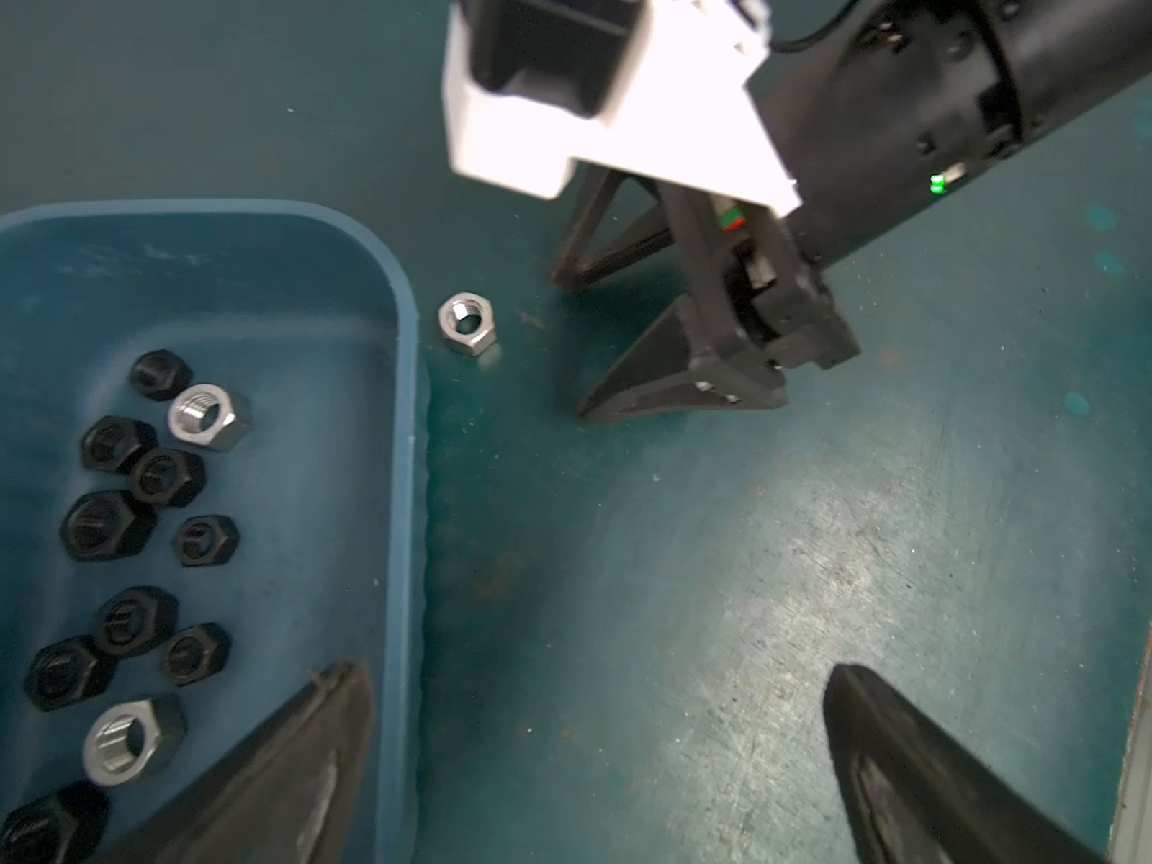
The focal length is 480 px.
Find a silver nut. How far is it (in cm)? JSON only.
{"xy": [210, 415], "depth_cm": 20.1}
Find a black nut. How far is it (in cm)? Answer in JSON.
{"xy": [109, 523], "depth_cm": 18.3}
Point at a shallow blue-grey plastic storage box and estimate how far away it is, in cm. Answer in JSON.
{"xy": [267, 289], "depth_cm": 19.8}
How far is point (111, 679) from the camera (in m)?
0.178
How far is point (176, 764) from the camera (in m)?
0.171
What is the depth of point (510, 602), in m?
0.195
